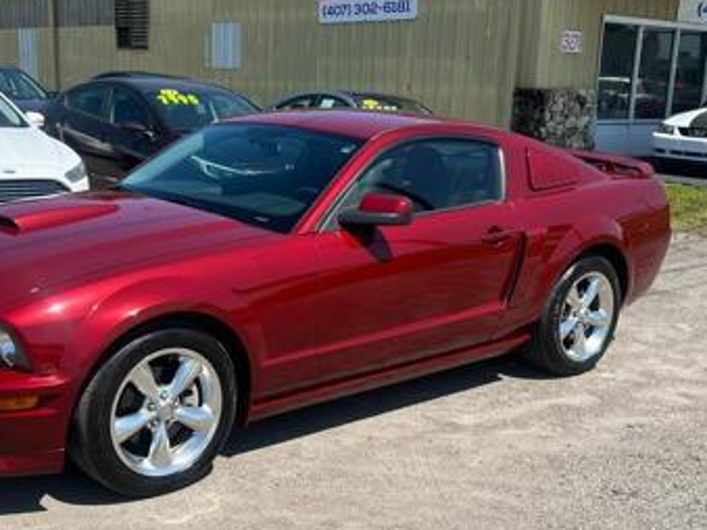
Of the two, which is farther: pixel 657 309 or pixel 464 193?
pixel 657 309

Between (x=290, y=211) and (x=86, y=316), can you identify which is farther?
(x=290, y=211)

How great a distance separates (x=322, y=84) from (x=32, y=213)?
1625 cm

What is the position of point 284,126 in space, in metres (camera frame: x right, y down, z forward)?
(-0.36, -0.73, 5.73)

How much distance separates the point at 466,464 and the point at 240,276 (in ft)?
4.68

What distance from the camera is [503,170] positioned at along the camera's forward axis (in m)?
6.02

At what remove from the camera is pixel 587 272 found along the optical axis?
6405 mm

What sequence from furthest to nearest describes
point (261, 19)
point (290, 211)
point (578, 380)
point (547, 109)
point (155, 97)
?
point (261, 19)
point (547, 109)
point (155, 97)
point (578, 380)
point (290, 211)

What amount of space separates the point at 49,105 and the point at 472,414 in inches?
337

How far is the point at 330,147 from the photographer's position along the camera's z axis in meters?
5.39

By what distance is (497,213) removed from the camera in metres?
5.82

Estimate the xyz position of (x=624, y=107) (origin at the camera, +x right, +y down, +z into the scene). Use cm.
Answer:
(476, -275, 1968)

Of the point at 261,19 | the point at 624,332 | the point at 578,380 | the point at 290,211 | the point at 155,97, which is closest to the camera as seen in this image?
the point at 290,211

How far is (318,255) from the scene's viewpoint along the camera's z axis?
15.9 ft

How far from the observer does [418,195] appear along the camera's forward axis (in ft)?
18.1

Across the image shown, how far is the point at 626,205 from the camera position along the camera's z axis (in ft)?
22.0

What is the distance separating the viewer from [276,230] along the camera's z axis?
15.9ft

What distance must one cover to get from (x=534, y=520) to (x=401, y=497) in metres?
0.56

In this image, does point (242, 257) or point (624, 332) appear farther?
point (624, 332)

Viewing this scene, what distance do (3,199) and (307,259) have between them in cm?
413

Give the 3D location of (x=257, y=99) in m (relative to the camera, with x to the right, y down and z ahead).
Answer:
(-1.98, -3.40, 22.47)

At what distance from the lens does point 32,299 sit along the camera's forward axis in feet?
13.2

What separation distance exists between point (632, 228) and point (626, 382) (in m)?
0.94
